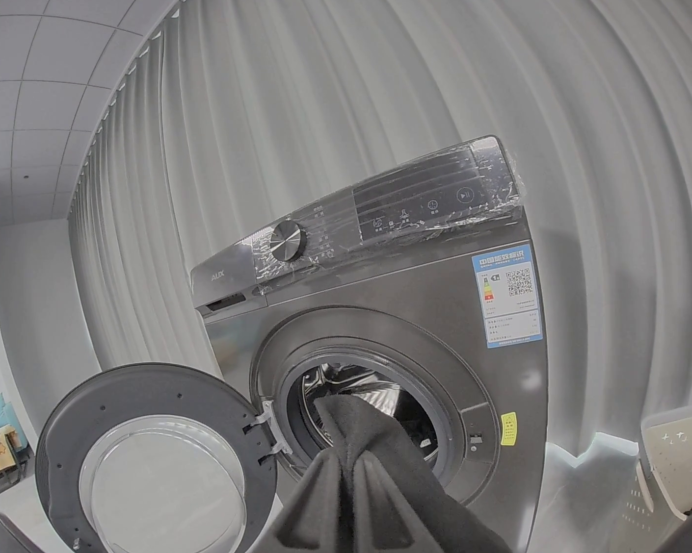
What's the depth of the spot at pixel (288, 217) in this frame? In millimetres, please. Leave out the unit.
377
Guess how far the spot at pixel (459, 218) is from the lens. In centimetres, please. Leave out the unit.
26.4
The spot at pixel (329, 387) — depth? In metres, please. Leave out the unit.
0.734
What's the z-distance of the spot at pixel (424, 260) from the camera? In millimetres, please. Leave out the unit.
294
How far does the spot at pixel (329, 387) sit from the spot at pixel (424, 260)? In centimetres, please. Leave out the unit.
58.5
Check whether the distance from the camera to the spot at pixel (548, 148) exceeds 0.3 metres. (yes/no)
yes
